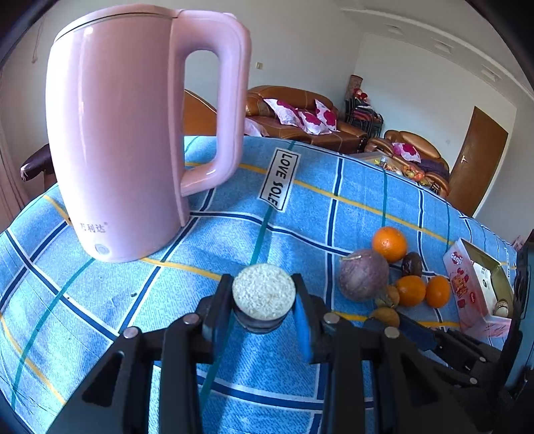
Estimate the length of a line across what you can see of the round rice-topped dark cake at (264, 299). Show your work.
Real span ~ 3.0 cm
Edge pixels: (234, 279), (286, 313)
Span in pixels = sqrt((286 - 234)**2 + (313 - 279)**2) = 62 px
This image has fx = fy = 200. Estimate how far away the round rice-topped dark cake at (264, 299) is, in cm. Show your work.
Distance from the camera = focal length * real span / span in pixels = 200 * 3.0 / 62 = 9.7 cm
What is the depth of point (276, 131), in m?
1.704
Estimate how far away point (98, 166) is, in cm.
10.5
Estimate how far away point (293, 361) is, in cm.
12.0
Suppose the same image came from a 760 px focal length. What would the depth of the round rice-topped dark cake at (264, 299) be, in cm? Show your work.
Distance from the camera = focal length * real span / span in pixels = 760 * 3.0 / 62 = 36.8 cm
